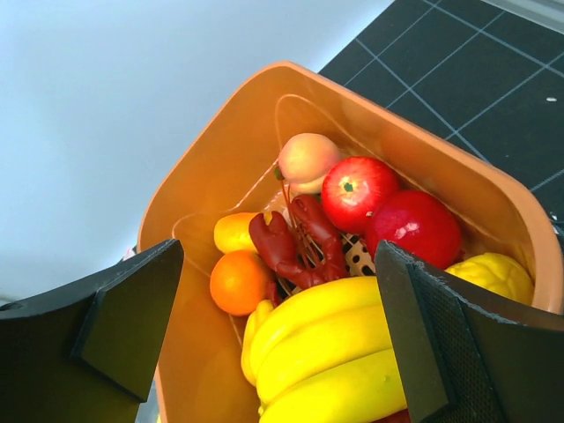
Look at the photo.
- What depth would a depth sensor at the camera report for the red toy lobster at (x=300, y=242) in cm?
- About 40.8 cm from the camera.
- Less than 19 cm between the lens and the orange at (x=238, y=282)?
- no
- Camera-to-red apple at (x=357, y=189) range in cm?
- Estimated at 31.6 cm.
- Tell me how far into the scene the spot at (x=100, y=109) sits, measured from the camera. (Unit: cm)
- 59.8 cm from the camera.
